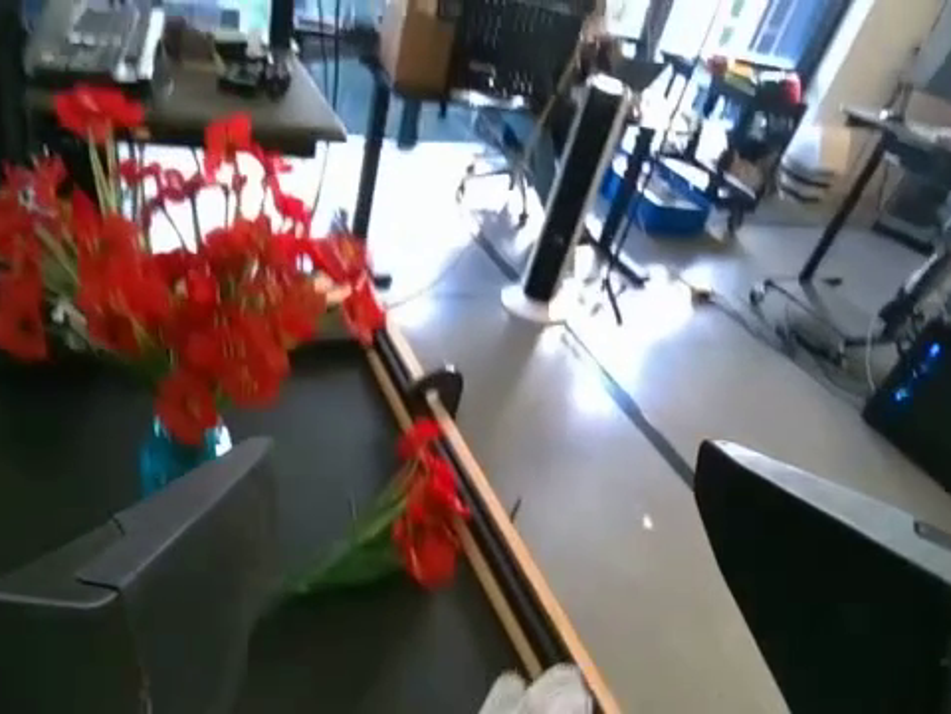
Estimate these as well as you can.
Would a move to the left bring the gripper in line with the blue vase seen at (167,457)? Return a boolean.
True
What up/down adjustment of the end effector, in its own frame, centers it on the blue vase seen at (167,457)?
17.1 cm down
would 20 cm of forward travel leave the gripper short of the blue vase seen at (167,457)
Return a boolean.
True
